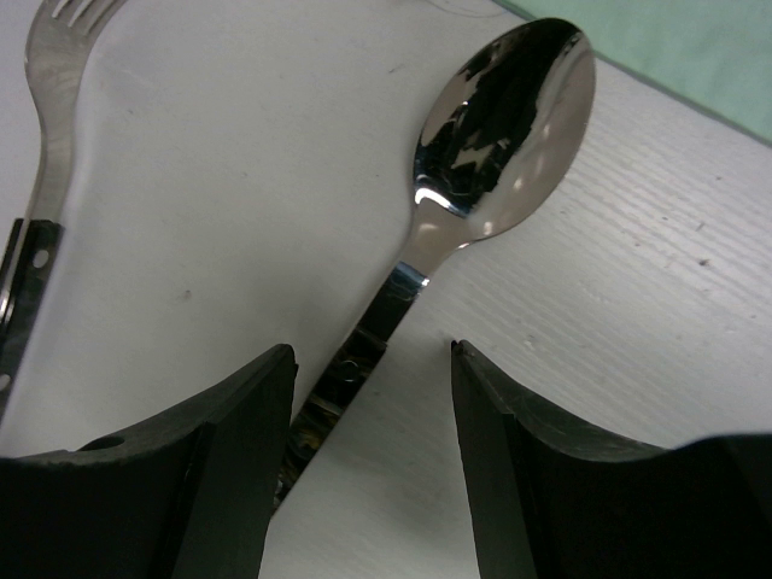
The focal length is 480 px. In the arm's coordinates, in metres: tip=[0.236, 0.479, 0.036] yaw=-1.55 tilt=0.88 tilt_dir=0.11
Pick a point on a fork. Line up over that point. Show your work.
Fork: at (54, 72)
Spot straight below the gripper: (373, 352)
Offset right in the image ≈ -0.108 m
Offset up in the image ≈ 0.095 m
Image right, in the arm's axes = (cos(yaw), sin(yaw)) = (cos(-1.55), sin(-1.55)) = (0.021, -1.000)
Image up, in the arm's axes = (-sin(yaw), cos(yaw)) = (1.000, 0.021)
Move = offset right × image right + offset up × image up = -0.108 × (0.021, -1.000) + 0.095 × (1.000, 0.021) = (0.093, 0.110) m
Target = tip + move = (0.236, 0.479) + (0.093, 0.110) = (0.329, 0.589) m
Distance to move = √(0.093² + 0.110²) = 0.144 m
Lined up before the move (within 0.02 m)? 0.144 ≥ 0.02, so no
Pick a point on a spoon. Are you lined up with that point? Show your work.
Spoon: at (513, 127)
Spot straight below the gripper: (373, 352)
Offset right in the image ≈ 0.041 m
Offset up in the image ≈ 0.063 m
Image right, in the arm's axes = (cos(yaw), sin(yaw)) = (cos(-1.55), sin(-1.55)) = (0.021, -1.000)
Image up, in the arm's axes = (-sin(yaw), cos(yaw)) = (1.000, 0.021)
Move = offset right × image right + offset up × image up = 0.041 × (0.021, -1.000) + 0.063 × (1.000, 0.021) = (0.064, -0.040) m
Target = tip + move = (0.236, 0.479) + (0.064, -0.040) = (0.300, 0.439) m
Distance to move = √(0.064² + (-0.040)²) = 0.075 m
Lined up (within 0.02 m)? 0.075 ≥ 0.02, so no
